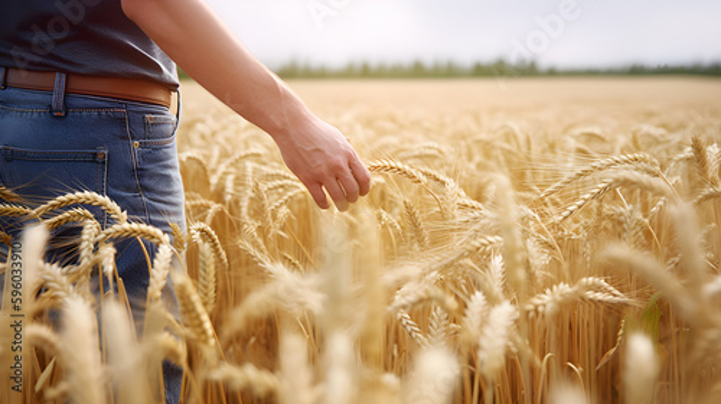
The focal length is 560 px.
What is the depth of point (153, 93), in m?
0.873
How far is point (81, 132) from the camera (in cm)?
79.5
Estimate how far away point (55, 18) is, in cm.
78.3
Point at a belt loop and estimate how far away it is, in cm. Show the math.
Location: (58, 95)
Opposite edges: (58, 116), (59, 74)
Size in the image = √((59 − 58)² + (116 − 74)²) = 42 px
Actual size ≈ 5.8 cm
Distance from the camera = focal length × actual size ÷ size in the image = 560 × 5.8 ÷ 42 = 77.3 cm
